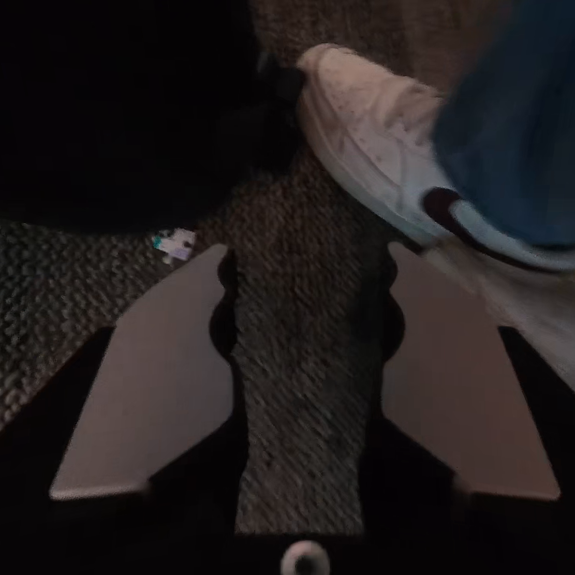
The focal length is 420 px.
the spot at pixel <532, 442> z-depth (meters): 0.065
the spot at pixel <521, 486> z-depth (meters): 0.060
the spot at pixel <258, 224> z-depth (meters): 0.343
the spot at pixel <265, 427> z-depth (meters): 0.316
the spot at pixel <475, 244> z-depth (meters): 0.326
the spot at pixel <188, 438> z-depth (meters): 0.070
